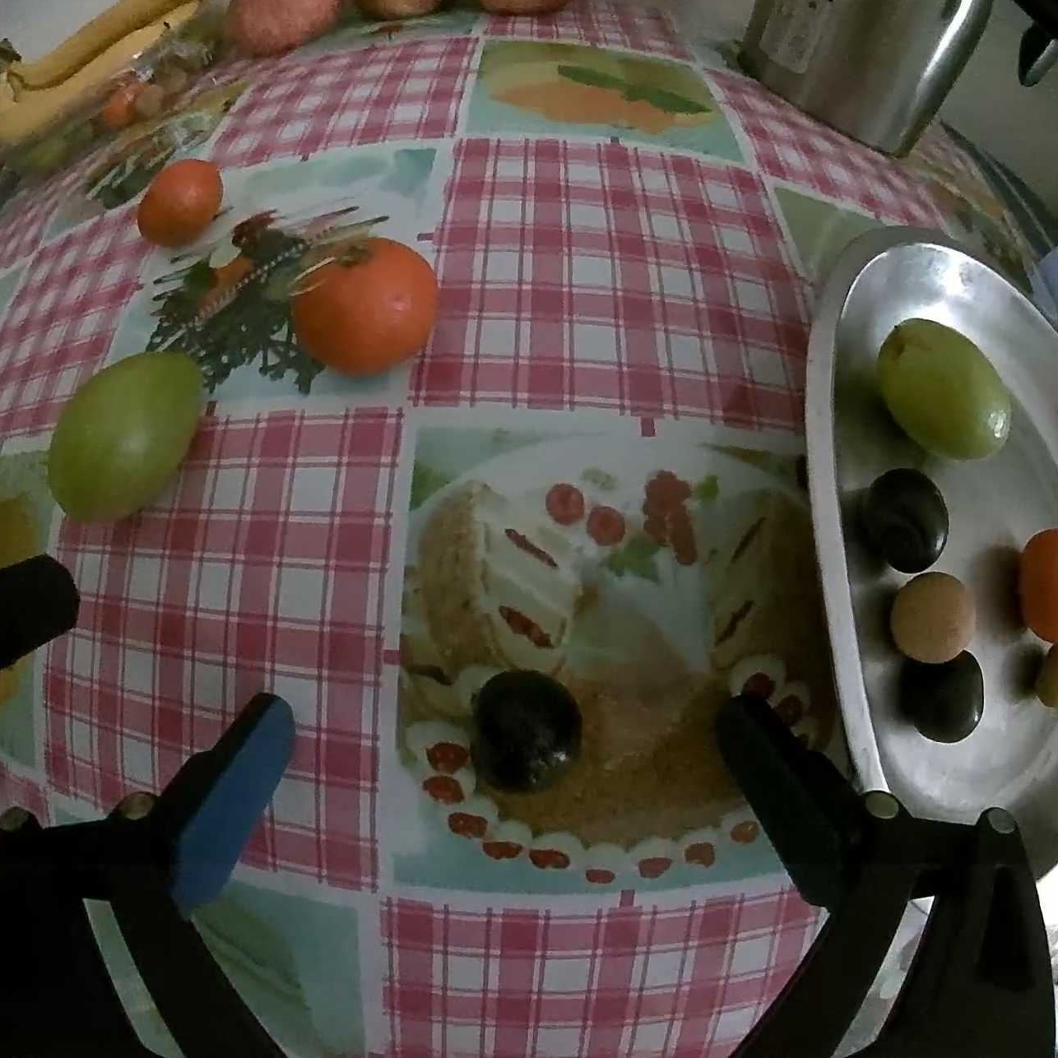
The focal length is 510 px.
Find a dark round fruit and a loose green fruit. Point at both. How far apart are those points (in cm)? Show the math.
Dark round fruit: pixel (528, 731), depth ≈ 9.1 cm
Loose green fruit: pixel (122, 435), depth ≈ 9.4 cm
Gap across the image ≈ 11.5 cm
Depth gap = 9.4 - 9.1 = 0.3 cm
Total distance = sqrt(gap across the image^2 + depth gap^2) = sqrt(11.5^2 + 0.3^2) = 11.5 cm
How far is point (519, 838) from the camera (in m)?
0.104
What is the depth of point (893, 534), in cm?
10.1
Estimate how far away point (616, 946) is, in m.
0.098
